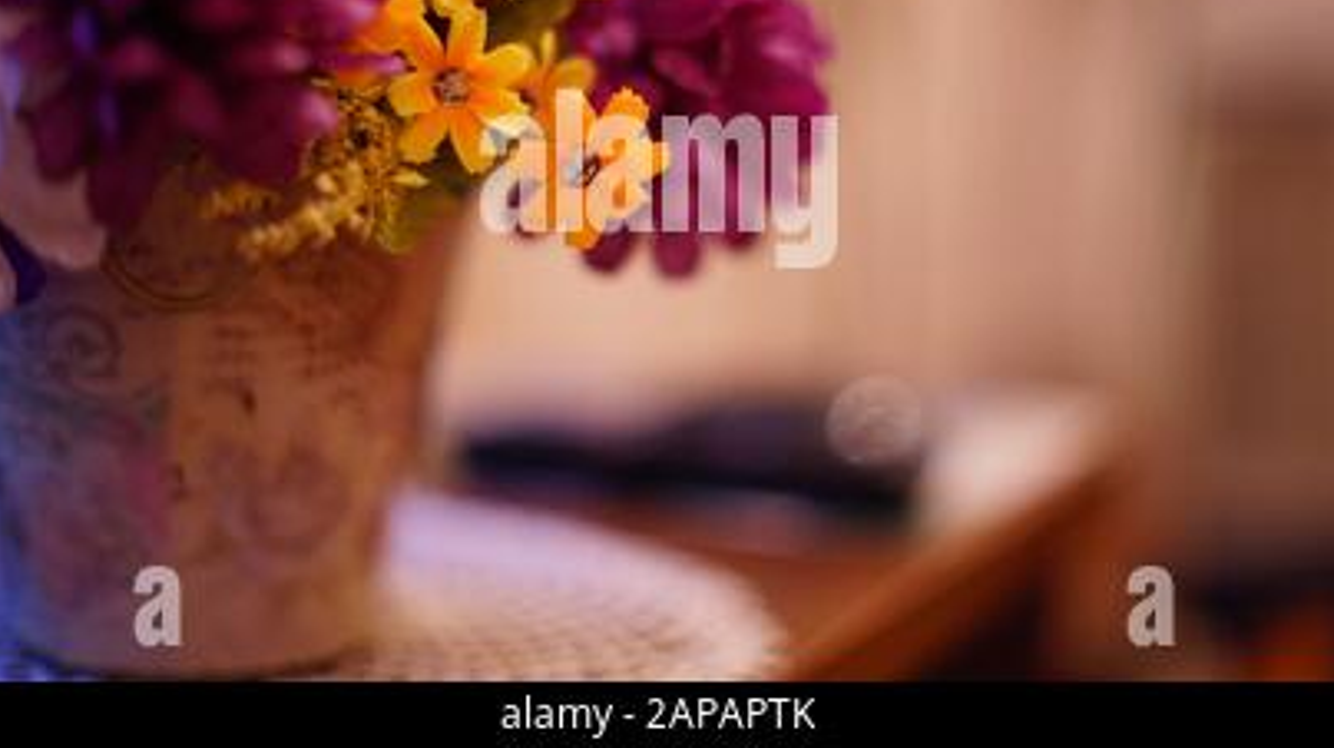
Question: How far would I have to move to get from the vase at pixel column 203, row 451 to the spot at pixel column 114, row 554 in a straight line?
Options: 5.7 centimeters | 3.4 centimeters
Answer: 3.4 centimeters

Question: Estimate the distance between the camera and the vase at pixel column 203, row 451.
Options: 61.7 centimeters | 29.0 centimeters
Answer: 61.7 centimeters

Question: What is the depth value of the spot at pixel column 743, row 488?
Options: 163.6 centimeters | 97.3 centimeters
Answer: 97.3 centimeters

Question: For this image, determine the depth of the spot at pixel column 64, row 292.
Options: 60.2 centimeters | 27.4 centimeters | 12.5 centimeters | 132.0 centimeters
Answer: 60.2 centimeters

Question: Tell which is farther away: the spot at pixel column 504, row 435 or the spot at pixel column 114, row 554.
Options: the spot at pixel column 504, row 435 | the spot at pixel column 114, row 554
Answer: the spot at pixel column 504, row 435

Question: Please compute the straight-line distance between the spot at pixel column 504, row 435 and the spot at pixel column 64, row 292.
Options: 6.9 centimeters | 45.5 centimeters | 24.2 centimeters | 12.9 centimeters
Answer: 45.5 centimeters

